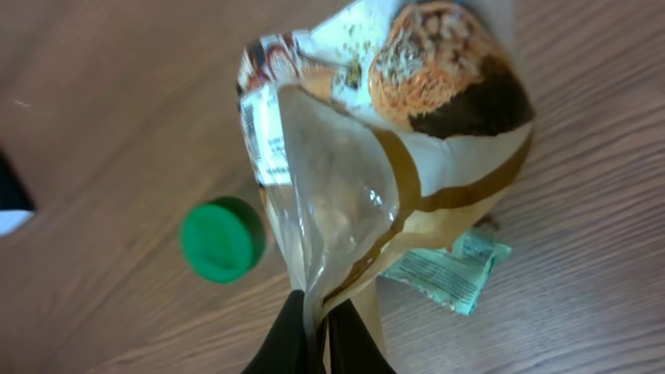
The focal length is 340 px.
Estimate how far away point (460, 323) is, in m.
0.30
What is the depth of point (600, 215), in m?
0.25
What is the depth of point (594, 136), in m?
0.24
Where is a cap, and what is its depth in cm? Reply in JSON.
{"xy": [222, 233], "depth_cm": 25.5}
